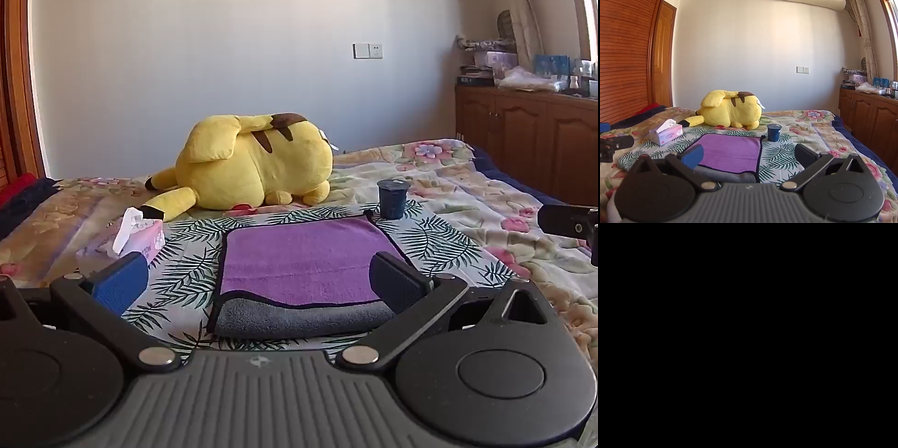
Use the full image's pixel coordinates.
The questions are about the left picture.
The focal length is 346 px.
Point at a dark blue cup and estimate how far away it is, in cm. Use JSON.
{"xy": [393, 198], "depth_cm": 61.6}
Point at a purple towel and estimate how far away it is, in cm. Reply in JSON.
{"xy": [305, 257], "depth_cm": 51.3}
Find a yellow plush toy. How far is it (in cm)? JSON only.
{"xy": [253, 165], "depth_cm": 78.8}
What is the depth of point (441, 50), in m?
1.717
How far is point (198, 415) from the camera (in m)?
0.046
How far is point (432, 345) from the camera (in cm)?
6.1
